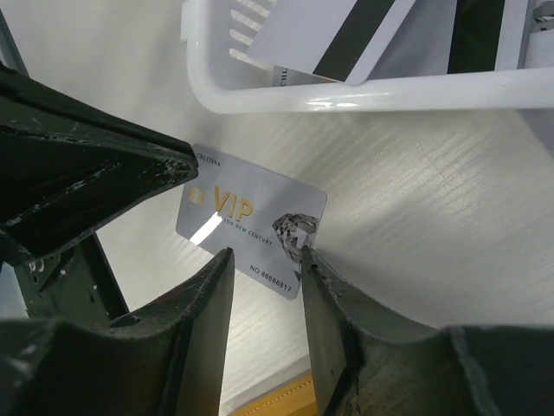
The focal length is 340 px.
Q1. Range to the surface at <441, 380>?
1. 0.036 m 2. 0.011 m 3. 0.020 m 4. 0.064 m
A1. 1. 0.036 m

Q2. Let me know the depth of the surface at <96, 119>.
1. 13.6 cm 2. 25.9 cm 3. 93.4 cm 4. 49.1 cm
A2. 1. 13.6 cm

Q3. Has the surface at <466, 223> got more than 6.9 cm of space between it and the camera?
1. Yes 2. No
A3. 1. Yes

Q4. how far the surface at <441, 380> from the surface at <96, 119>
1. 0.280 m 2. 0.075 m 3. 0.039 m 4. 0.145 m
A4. 4. 0.145 m

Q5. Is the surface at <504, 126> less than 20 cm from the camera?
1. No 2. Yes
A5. 2. Yes

